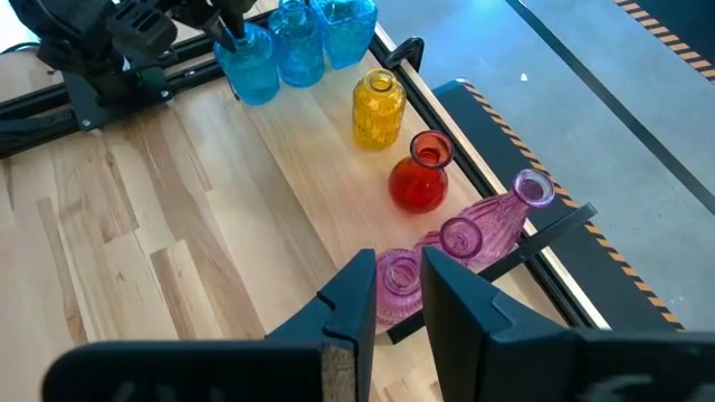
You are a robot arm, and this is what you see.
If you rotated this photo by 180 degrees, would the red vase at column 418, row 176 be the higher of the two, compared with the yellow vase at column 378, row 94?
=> yes
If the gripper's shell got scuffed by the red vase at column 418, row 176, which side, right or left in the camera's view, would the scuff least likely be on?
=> left
